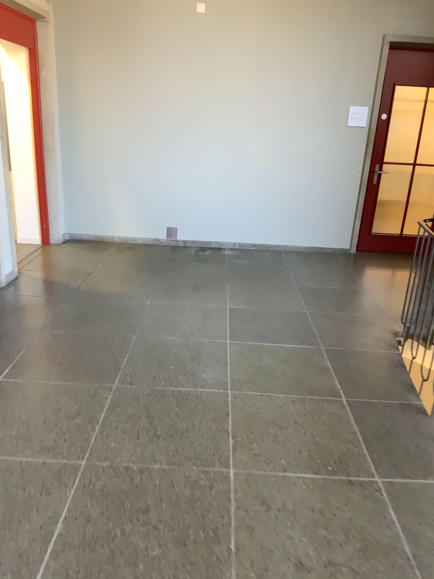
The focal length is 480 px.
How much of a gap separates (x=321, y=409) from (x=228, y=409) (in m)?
0.53

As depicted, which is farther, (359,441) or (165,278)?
(165,278)

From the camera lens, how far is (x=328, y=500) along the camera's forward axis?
6.88 feet

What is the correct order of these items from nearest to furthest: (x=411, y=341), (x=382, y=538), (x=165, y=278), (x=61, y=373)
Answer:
(x=382, y=538) < (x=61, y=373) < (x=411, y=341) < (x=165, y=278)

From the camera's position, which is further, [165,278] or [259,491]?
[165,278]

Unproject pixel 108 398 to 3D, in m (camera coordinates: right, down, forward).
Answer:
(-0.61, 0.65, 2.73)

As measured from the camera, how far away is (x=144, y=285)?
4520mm

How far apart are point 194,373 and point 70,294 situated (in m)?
1.67

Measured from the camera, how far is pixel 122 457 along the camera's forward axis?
2.28 meters

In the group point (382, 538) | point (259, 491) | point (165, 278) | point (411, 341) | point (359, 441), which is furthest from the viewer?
point (165, 278)

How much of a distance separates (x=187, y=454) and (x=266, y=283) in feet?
8.71

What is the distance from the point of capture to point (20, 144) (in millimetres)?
4656

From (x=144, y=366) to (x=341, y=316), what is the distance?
1.82 metres

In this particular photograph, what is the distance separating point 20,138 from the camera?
4645 millimetres

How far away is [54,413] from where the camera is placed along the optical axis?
8.38 feet

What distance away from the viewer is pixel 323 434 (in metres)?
2.54

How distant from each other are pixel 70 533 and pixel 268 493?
838 mm

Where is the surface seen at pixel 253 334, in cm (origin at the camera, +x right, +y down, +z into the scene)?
(28, 39, 364)

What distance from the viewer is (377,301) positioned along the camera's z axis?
4.47 m

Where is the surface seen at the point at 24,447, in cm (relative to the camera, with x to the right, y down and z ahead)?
(-91, 78, 228)

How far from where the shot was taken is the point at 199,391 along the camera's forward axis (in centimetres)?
285

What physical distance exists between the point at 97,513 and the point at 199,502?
419 millimetres
